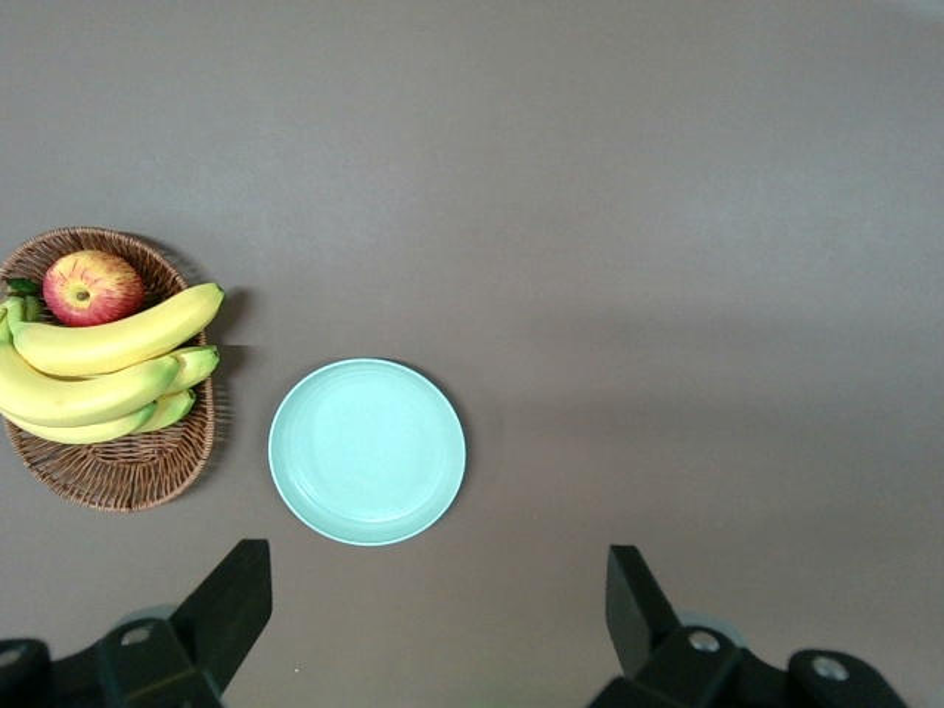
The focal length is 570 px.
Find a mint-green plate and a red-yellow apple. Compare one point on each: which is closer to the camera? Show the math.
Mint-green plate: pixel (365, 435), depth ~ 59.5 cm
Red-yellow apple: pixel (90, 286), depth ~ 49.4 cm
Comparison: 49.4 < 59.5
Closer to the camera: red-yellow apple
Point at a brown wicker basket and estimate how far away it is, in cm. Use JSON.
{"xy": [133, 472], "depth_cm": 58.9}
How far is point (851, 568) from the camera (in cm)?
64.2
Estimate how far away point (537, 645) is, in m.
0.650
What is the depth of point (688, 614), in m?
0.646
